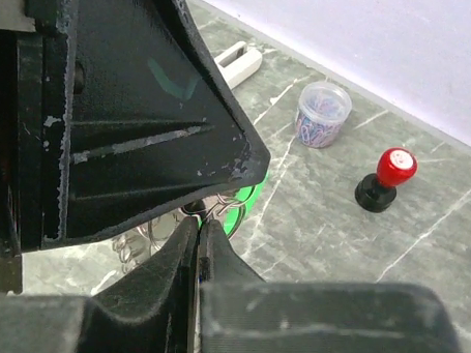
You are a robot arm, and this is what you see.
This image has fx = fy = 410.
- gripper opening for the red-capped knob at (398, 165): 1.4 inches
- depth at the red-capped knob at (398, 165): 15.7 inches
